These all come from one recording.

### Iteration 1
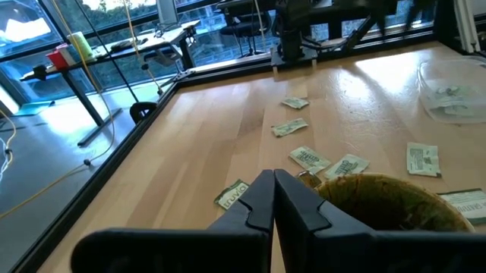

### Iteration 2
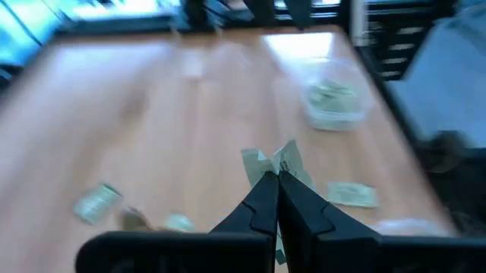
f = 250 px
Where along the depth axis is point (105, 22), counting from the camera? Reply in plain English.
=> Point (105, 22) sits about 0.640 metres away.
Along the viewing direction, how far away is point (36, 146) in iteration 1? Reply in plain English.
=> Looks like 3.190 metres.
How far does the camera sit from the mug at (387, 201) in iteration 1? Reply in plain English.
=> The camera is 0.181 metres from the mug at (387, 201) in iteration 1.
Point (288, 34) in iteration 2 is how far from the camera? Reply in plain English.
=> Looks like 0.612 metres.
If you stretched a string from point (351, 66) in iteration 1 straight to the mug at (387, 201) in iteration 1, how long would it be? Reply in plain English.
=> I get 0.527 metres.
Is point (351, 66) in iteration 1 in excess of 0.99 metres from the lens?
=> No
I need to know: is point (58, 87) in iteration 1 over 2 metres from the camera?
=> Yes
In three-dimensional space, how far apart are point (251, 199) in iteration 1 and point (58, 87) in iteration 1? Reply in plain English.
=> Roughly 5.151 metres in a straight line.
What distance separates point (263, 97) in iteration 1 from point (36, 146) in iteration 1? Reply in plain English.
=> That's roughly 3.809 metres.
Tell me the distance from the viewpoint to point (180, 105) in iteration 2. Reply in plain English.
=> Close to 0.453 metres.
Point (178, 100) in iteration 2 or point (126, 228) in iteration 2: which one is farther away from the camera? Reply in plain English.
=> The more distant is point (178, 100) in iteration 2.
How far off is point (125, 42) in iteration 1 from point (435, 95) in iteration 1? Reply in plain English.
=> About 2.556 metres.
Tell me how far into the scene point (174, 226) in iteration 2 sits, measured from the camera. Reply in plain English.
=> Close to 0.306 metres.
